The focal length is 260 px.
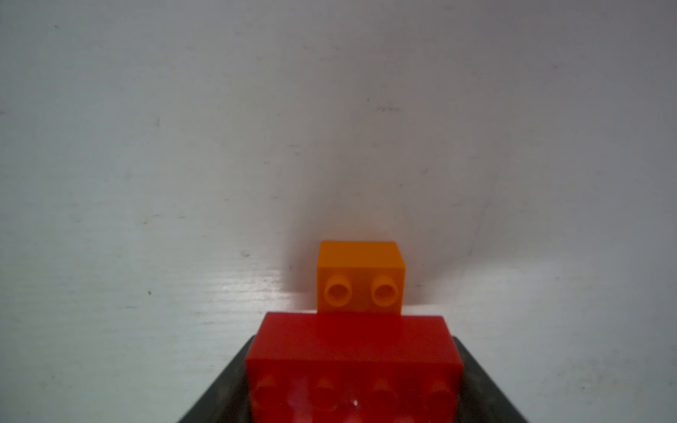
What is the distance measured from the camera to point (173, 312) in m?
0.12

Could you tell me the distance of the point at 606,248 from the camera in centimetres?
10.7

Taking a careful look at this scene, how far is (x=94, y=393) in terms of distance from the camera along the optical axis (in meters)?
0.13

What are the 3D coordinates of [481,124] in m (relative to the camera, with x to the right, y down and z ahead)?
(0.053, -0.030, 0.092)

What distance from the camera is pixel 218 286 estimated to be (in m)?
0.11

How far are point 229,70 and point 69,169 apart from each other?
0.07 metres

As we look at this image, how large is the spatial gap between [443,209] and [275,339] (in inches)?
2.95

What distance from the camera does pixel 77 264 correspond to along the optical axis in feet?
0.35

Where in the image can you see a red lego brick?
(353, 357)

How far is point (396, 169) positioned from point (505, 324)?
3.53 inches

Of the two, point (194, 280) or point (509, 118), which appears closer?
point (509, 118)

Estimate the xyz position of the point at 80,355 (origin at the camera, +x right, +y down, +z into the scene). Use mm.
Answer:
(-115, 60, 123)

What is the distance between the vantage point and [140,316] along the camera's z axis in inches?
4.59

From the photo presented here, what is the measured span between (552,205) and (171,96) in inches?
5.85

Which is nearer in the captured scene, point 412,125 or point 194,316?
point 412,125

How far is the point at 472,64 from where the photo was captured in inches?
3.38

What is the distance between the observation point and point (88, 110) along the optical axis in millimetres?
90

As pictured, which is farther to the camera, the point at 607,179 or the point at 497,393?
the point at 607,179
